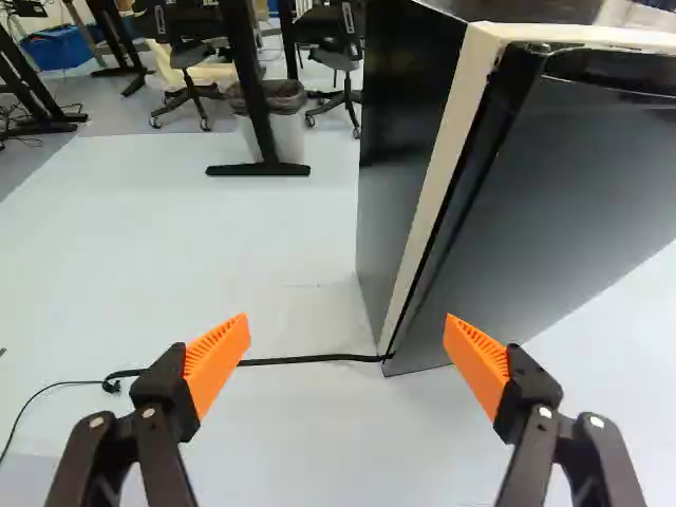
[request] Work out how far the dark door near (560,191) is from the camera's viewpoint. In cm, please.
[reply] That's 25.3 cm.
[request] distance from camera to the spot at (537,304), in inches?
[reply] About 20.4 in.
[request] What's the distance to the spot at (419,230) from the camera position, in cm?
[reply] Its depth is about 36.4 cm.
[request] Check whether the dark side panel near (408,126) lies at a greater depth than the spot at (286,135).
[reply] No.
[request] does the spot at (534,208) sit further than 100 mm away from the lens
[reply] Yes.
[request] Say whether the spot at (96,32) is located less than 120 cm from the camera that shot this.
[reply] No.
